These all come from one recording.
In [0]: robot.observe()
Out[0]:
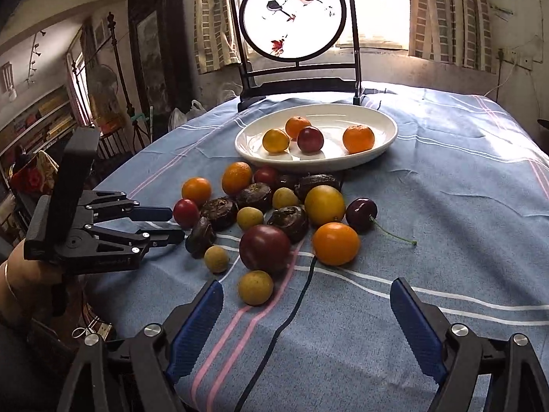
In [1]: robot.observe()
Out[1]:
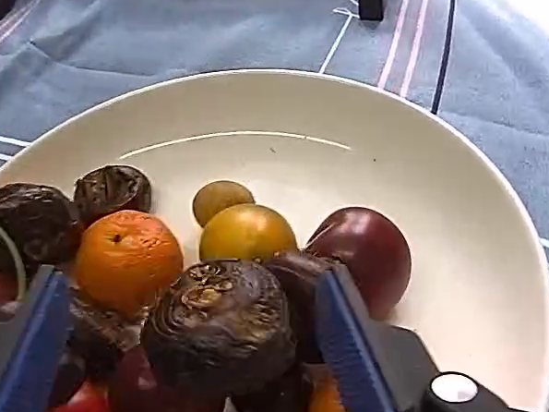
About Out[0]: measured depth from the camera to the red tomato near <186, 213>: 24 cm.
